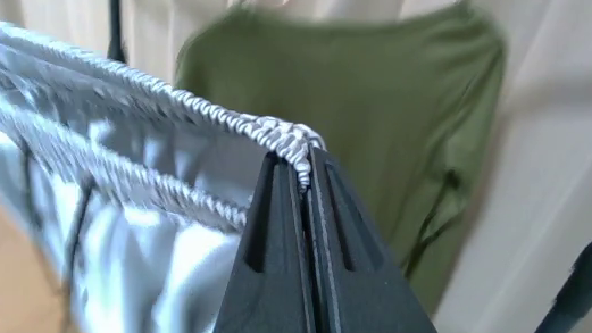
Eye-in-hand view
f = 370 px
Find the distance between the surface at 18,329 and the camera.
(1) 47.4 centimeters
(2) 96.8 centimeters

(2) 96.8 centimeters

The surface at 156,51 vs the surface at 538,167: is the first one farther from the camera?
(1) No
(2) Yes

(2) Yes

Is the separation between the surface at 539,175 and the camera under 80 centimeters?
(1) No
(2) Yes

(2) Yes

